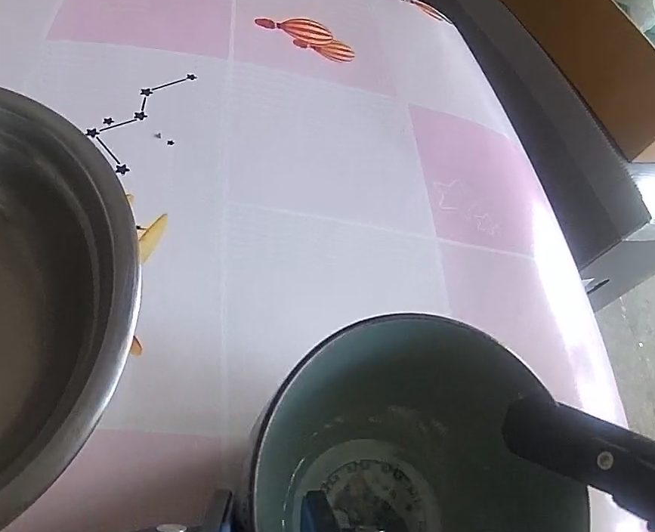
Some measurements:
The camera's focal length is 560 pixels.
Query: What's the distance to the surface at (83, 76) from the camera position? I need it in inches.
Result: 9.7 inches
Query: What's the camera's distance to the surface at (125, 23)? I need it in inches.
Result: 11.0 inches
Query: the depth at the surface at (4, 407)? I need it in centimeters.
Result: 15.4 centimeters
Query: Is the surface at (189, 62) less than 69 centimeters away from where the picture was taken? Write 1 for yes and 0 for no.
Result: 1
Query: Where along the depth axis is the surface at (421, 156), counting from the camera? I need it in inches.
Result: 11.8 inches
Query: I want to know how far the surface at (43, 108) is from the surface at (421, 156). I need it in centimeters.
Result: 19.4 centimeters
